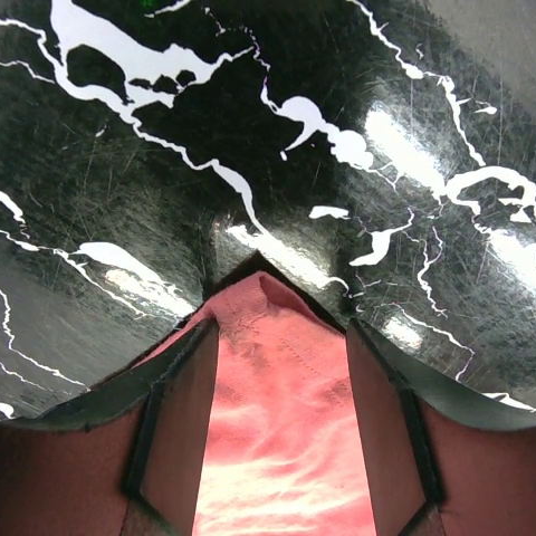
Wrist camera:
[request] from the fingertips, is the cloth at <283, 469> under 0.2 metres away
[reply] yes
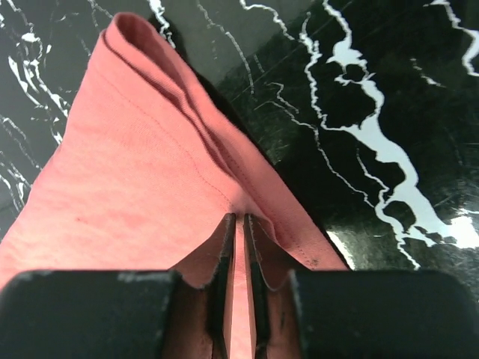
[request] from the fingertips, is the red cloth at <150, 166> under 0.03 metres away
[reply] no
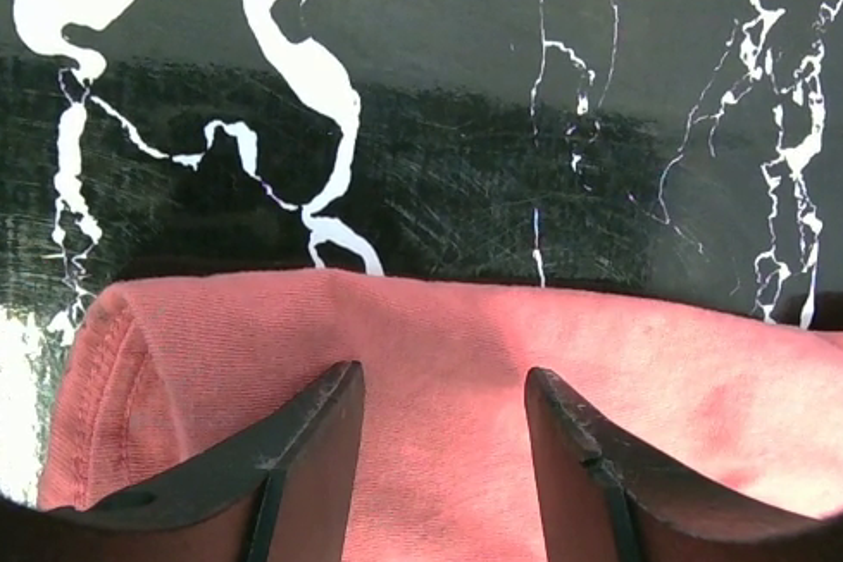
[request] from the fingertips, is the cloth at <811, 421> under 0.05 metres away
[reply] no
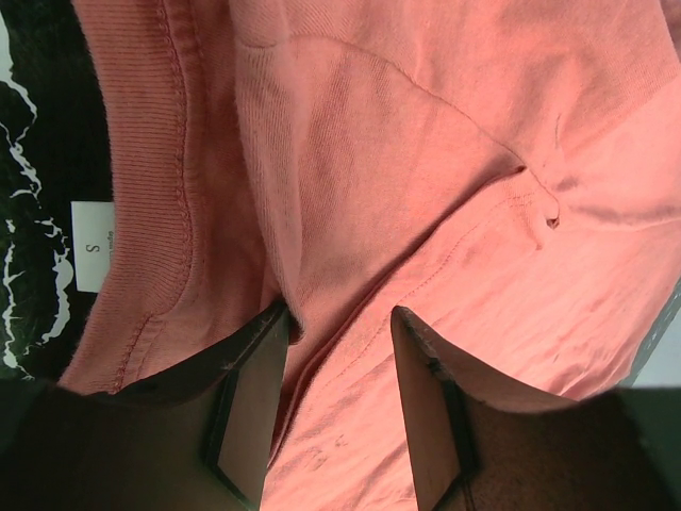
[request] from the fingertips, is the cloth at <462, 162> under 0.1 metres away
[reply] yes
